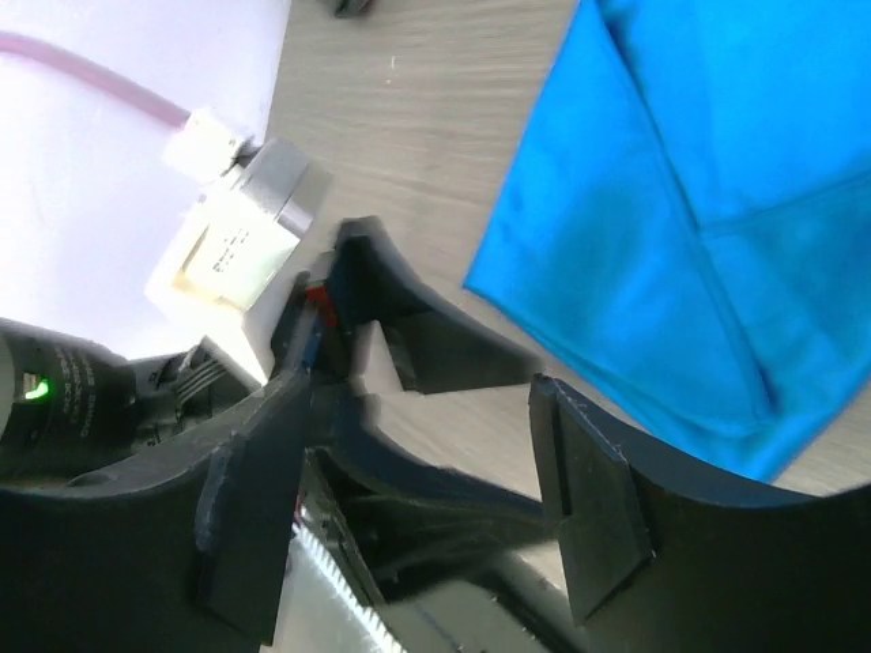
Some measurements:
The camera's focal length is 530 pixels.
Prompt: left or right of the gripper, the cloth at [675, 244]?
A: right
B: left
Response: A

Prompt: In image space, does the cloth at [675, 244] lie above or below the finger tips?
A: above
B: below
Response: A

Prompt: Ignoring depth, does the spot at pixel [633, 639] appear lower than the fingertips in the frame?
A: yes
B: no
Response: A

